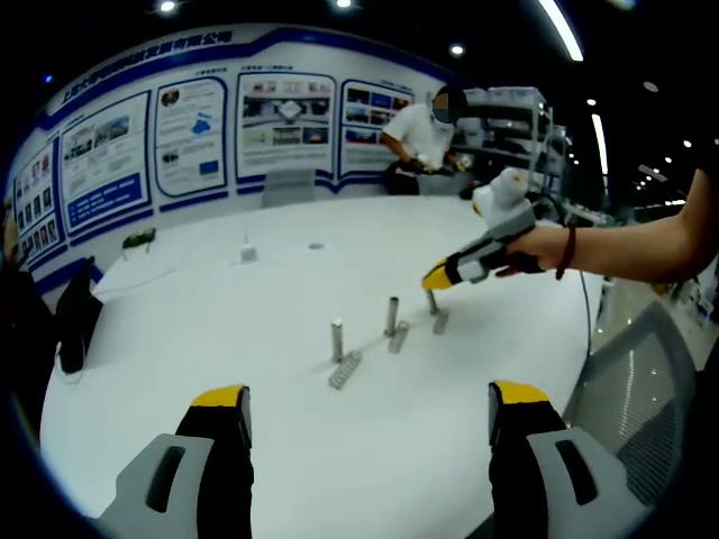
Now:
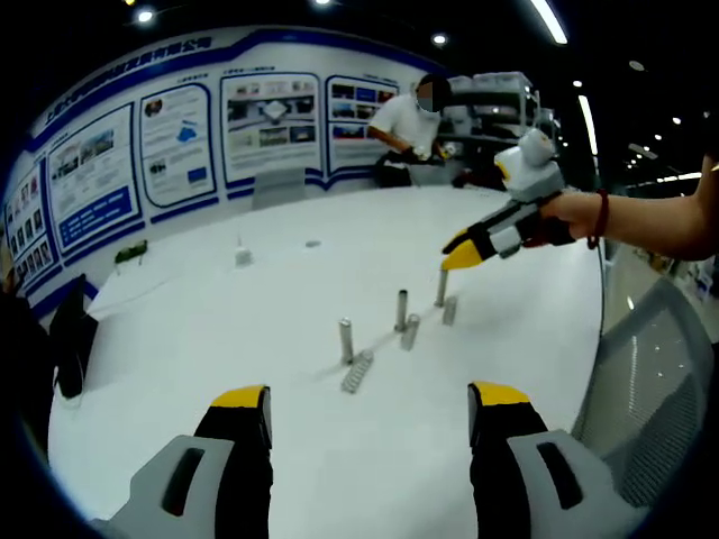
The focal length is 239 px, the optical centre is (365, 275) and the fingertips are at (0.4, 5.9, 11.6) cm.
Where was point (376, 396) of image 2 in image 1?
[363, 394]
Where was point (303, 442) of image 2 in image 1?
[289, 432]
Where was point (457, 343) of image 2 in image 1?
[446, 350]
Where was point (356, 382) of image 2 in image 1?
[343, 379]
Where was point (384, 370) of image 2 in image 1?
[372, 370]
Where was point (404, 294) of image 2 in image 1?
[396, 301]
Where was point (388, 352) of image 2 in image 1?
[376, 353]
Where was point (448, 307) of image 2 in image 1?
[440, 316]
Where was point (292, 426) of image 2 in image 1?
[280, 416]
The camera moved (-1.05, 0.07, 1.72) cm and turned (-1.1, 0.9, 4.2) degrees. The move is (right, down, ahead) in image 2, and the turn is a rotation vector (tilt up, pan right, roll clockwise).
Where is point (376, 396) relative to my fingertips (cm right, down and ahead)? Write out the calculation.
Match in image 1: (363, 394)
Lens distortion: small
With the camera's turn undone = (363, 394) rotated by (1.1, -0.9, -4.2) degrees = (368, 388)
Parallax in x = 368 − 376 = -8 px, too small to triangulate
Estimated depth ≈ 21.4 cm
Right of the camera ≈ 1.2 cm
Down from the camera ≈ 12.0 cm
From the fingertips = (right, down, depth) − fingertips = (1.2, 12.0, 21.4) − (0.4, 5.9, 11.6) = (0.8, 6.1, 9.8) cm
Would the fingertips close on that exact spot? no
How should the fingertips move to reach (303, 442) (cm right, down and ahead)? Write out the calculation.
Match in image 1: (289, 432)
Lens distortion: too large to triangulate
Estimated depth ≈ 16.7 cm
Right of the camera ≈ -5.4 cm
Down from the camera ≈ 14.7 cm
From the fingertips = (right, down, depth) − fingertips = (-5.4, 14.7, 16.7) − (0.4, 5.9, 11.6) = (-5.8, 8.8, 5.1) cm
Would the fingertips close on that exact spot? no
